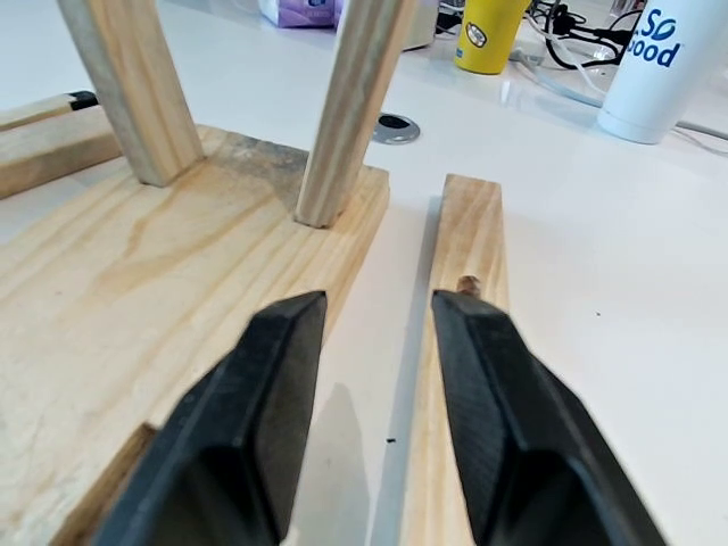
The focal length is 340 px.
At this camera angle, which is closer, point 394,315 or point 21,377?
point 21,377

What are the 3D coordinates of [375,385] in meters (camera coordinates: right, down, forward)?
(0.003, 0.038, 0.138)

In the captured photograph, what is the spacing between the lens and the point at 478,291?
0.505 feet

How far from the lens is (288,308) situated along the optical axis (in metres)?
0.081

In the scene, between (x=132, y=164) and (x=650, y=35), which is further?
(x=650, y=35)

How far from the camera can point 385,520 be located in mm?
108

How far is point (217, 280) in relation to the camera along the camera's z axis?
0.460 feet

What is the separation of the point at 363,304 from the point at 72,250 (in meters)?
0.124

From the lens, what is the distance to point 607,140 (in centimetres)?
33.8

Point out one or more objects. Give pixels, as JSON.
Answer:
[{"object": "cable grommet", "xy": [394, 129]}]

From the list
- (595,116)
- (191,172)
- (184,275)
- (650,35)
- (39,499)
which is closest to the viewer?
(39,499)

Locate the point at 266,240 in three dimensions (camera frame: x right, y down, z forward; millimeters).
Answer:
(-47, -23, 159)

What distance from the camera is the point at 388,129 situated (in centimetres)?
29.7

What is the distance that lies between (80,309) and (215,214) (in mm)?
67

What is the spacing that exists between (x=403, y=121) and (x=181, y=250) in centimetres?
24.1

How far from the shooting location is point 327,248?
0.526 ft

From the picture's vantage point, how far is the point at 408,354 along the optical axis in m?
0.150

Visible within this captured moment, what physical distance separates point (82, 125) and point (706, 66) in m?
0.481
